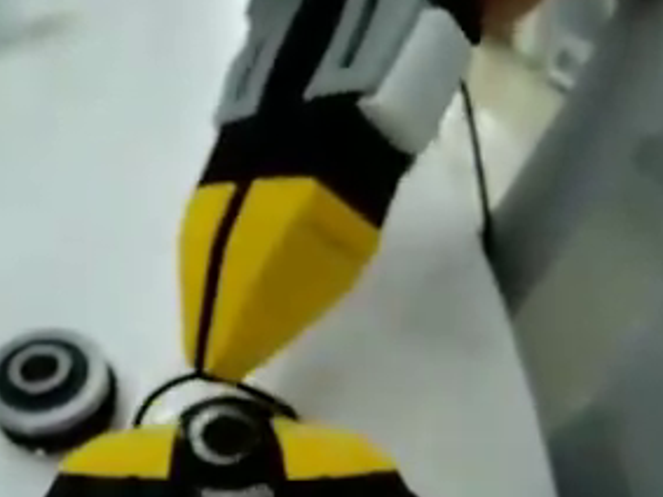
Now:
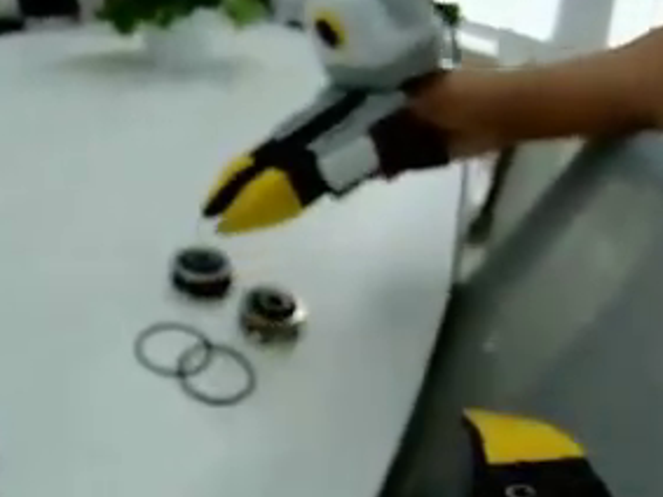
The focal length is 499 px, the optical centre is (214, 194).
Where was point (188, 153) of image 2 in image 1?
[2, 143]
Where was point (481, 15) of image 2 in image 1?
out of view
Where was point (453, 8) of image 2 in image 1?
out of view
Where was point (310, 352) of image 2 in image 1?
hidden
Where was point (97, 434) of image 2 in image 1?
out of view
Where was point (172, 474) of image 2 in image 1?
out of view
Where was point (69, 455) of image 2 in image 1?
out of view
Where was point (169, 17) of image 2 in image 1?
out of view
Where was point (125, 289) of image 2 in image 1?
out of view
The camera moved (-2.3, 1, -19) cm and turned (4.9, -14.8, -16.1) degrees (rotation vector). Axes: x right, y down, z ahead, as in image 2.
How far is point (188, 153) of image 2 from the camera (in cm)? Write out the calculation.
Same point in image 1: (2, 143)
Lens distortion: too large to triangulate
Depth ≈ 56.8 cm
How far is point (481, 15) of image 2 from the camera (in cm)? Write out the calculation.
Same point in image 1: out of view, so can't triangulate
Depth ≈ 421.7 cm
